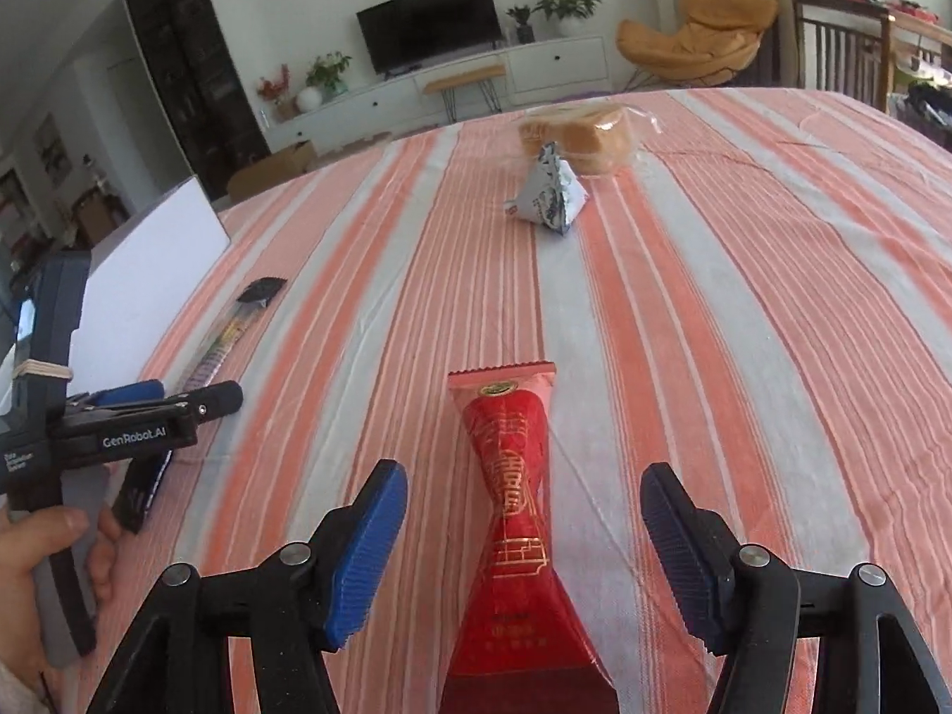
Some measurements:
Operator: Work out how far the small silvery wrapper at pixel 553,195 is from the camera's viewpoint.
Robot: 25.0 centimetres, roughly.
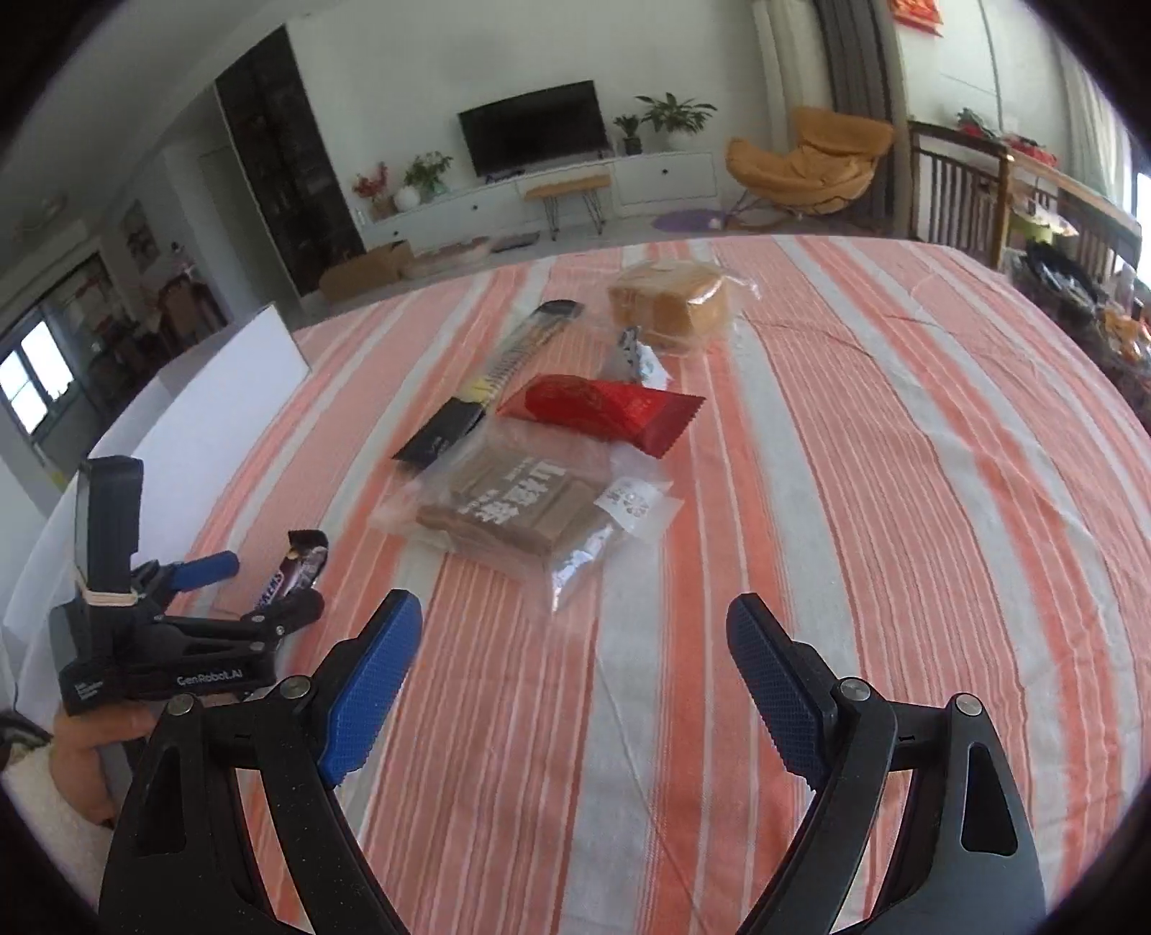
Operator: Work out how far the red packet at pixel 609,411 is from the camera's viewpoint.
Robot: 21.7 centimetres, roughly.
